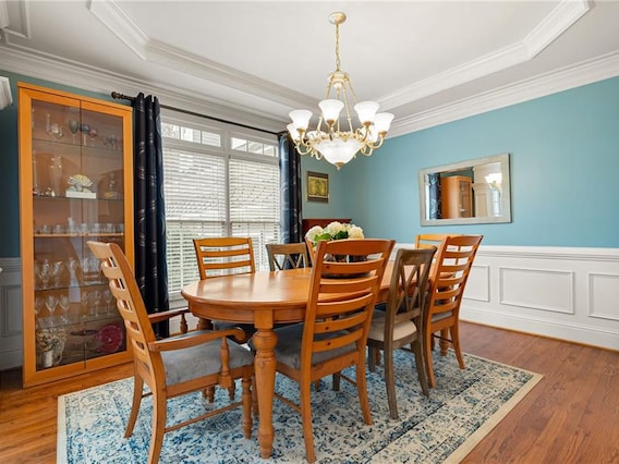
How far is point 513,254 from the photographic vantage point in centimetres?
362

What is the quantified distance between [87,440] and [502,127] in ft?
14.6

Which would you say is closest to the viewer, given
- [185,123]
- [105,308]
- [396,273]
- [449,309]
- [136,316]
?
[136,316]

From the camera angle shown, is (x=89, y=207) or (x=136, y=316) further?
(x=89, y=207)

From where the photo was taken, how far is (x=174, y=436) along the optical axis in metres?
1.80

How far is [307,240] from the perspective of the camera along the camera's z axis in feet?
7.88

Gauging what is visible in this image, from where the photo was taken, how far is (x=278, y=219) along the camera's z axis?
4.50 m

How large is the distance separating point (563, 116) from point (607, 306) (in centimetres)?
185

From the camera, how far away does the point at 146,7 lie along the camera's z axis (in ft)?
7.65

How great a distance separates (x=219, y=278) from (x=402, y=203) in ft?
9.94

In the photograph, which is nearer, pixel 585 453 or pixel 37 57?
pixel 585 453

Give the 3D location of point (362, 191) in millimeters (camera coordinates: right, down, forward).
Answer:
(817, -633, 5153)

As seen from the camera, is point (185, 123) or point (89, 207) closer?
point (89, 207)

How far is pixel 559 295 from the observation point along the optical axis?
3.32 meters

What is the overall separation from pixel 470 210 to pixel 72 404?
4.13 metres

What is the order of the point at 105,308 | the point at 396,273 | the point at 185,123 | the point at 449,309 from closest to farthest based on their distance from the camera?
the point at 396,273 → the point at 449,309 → the point at 105,308 → the point at 185,123

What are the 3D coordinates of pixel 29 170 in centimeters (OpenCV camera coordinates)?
(-206, -45, 243)

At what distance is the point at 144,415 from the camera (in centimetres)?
198

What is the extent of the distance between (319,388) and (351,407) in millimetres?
315

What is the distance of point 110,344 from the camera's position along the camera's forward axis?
9.24ft

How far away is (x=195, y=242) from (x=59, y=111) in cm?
152

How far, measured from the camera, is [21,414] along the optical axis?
2.04 meters

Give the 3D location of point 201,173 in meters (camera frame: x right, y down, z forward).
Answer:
(-1.23, -0.66, 3.76)
